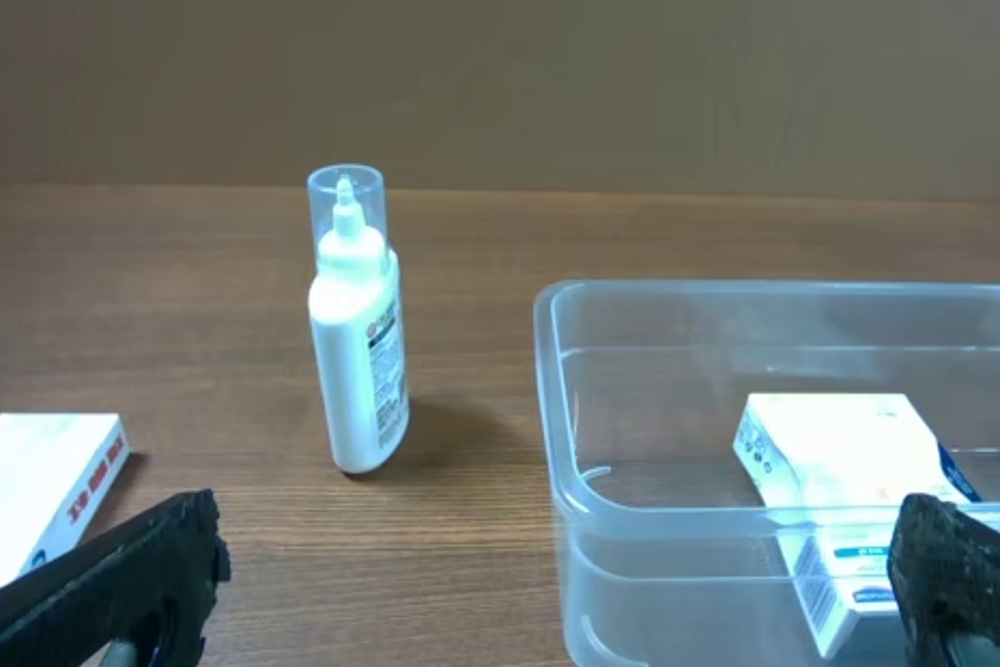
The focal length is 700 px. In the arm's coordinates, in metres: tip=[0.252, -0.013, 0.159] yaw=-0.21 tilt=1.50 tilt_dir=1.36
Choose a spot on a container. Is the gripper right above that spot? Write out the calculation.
Container: at (656, 351)
Spot straight below the gripper: below the image
Gap right in the image ≈ 0.049 m
Gap up in the image ≈ 0.192 m
Image right, in the arm's axes = (cos(yaw), sin(yaw)) = (cos(-0.21), sin(-0.21)) = (0.978, -0.208)
Image up, in the arm's axes = (-sin(yaw), cos(yaw)) = (0.208, 0.978)
Move = gap right × image right + gap up × image up = 0.049 × (0.978, -0.208) + 0.192 × (0.208, 0.978) = (0.088, 0.178) m
Goal = tip + move = (0.252, -0.013) + (0.088, 0.178) = (0.340, 0.165) m
Length of the move = √(0.088² + 0.178²) = 0.199 m
Lined up (within 0.02 m)? 0.199 ≥ 0.02, so no
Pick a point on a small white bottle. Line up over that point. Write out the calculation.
Small white bottle: at (355, 289)
Spot straight below the gripper: below the image
Gap right in the image ≈ -0.080 m
Gap up in the image ≈ 0.180 m
Image right, in the arm's axes = (cos(yaw), sin(yaw)) = (cos(-0.21), sin(-0.21)) = (0.978, -0.208)
Image up, in the arm's axes = (-sin(yaw), cos(yaw)) = (0.208, 0.978)
Move = gap right × image right + gap up × image up = -0.080 × (0.978, -0.208) + 0.180 × (0.208, 0.978) = (-0.041, 0.193) m
Goal = tip + move = (0.252, -0.013) + (-0.041, 0.193) = (0.211, 0.180) m
Length of the move = √((-0.041)² + 0.193²) = 0.197 m
Lined up to begin with (within 0.02 m)? 0.197 ≥ 0.02, so no
